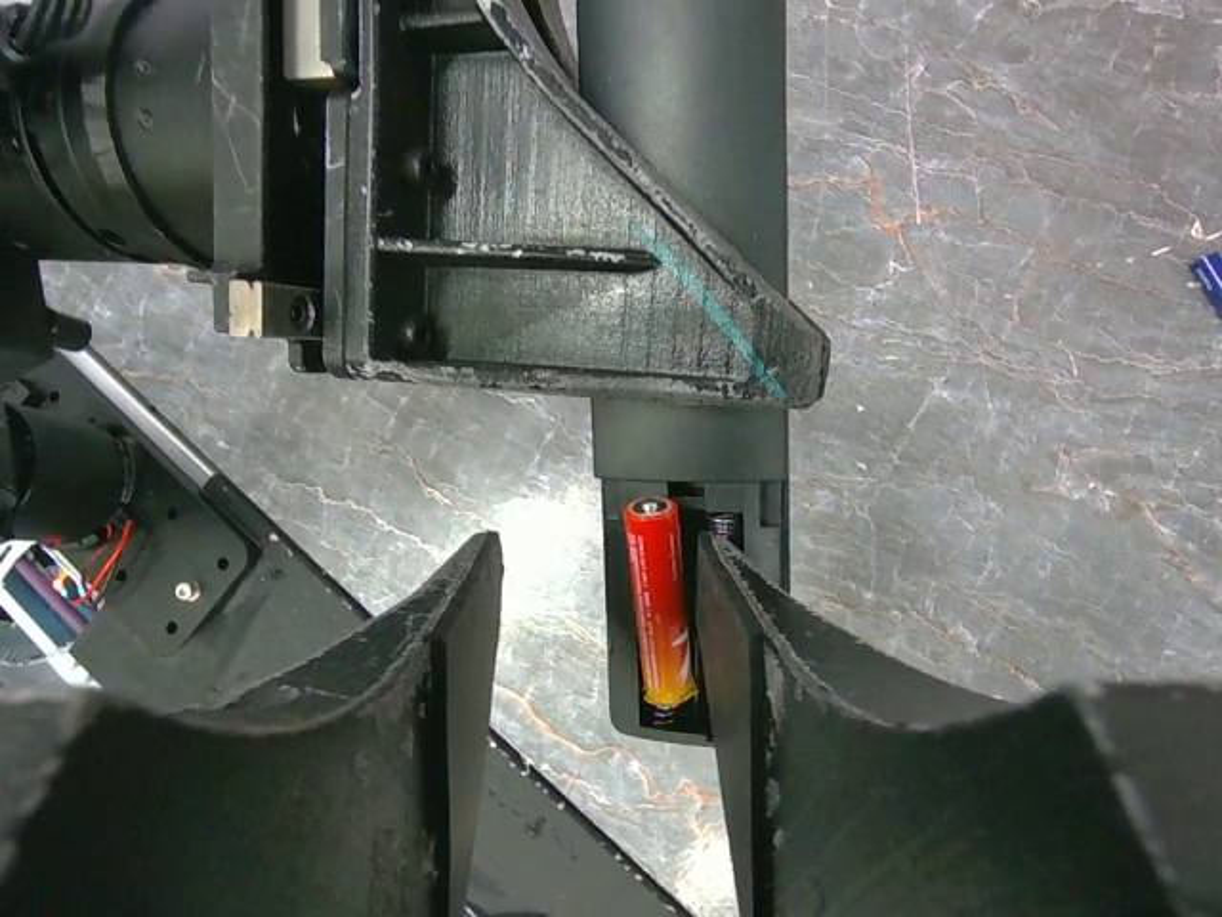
Distance from the blue battery near (x=1207, y=268) to the red-orange battery near (x=652, y=520)?

318 millimetres

How far away from the viewer does the red-orange battery near (x=652, y=520) sit?

138 millimetres

How long do you think the red-orange battery near (x=652, y=520) is?

43 millimetres

